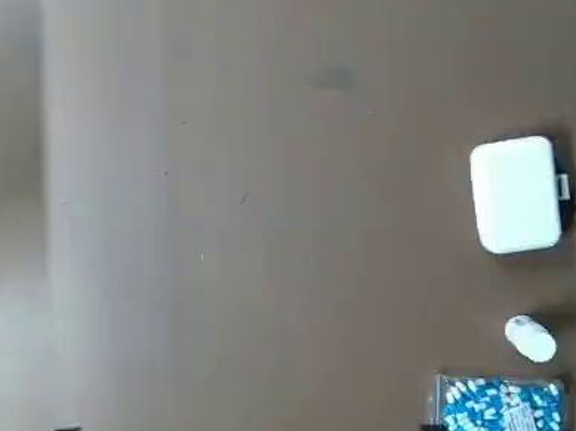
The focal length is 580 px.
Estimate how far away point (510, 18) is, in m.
0.558
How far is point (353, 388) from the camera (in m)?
0.611
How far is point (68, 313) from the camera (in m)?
0.620
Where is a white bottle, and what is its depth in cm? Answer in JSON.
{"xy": [527, 335], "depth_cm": 55.7}
